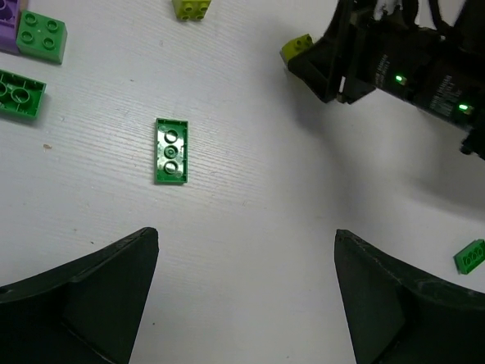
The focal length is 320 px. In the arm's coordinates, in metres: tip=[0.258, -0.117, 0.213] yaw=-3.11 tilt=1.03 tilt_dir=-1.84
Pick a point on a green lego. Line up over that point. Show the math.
Green lego: pixel (43, 34)
Going straight down, the gripper lands at: (165, 229)
Gap right in the picture ≈ -0.112 m
Gap up in the picture ≈ 0.169 m
Picture right, in the arm's axes = (cos(yaw), sin(yaw)) = (cos(-3.11), sin(-3.11)) = (-1.000, -0.032)
Picture up, in the arm's axes = (-sin(yaw), cos(yaw)) = (0.032, -1.000)
Move = gap right × picture right + gap up × picture up = -0.112 × (-1.000, -0.032) + 0.169 × (0.032, -1.000) = (0.117, -0.165) m
New position = tip + move = (0.258, -0.117) + (0.117, -0.165) = (0.375, -0.282) m
Distance to move = √(0.117² + (-0.165)²) = 0.202 m
Already lined up (within 0.02 m)? 0.202 ≥ 0.02, so no
